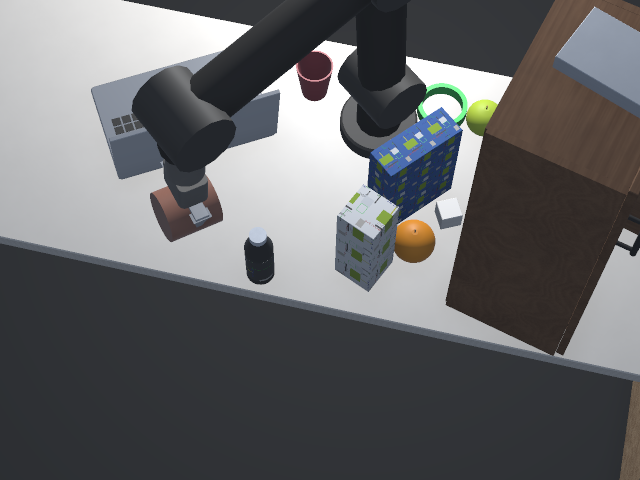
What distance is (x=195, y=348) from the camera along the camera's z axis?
120.32 inches

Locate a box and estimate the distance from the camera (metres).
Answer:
[416,163], 2.216 metres

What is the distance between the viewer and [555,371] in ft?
9.966

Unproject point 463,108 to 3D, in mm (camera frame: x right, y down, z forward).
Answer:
(267, -244, 2465)

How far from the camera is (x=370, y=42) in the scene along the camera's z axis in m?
2.147

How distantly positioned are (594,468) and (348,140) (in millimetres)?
1021

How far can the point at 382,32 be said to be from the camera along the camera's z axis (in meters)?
2.112

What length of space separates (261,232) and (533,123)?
22.98 inches

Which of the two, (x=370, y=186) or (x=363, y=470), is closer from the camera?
(x=370, y=186)

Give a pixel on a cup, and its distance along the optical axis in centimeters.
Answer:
[315,75], 250.3 centimeters

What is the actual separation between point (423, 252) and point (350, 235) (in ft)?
0.580

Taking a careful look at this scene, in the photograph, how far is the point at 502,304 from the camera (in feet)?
7.227

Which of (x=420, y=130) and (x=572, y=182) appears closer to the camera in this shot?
(x=572, y=182)

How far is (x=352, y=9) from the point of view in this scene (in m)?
1.977

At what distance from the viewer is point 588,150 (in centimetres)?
178.1

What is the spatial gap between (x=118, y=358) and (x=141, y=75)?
80.3 centimetres

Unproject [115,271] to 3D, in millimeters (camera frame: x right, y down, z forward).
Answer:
(-485, 75, 3141)

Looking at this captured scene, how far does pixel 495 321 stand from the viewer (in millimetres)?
2271

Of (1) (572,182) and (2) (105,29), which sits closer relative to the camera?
(1) (572,182)
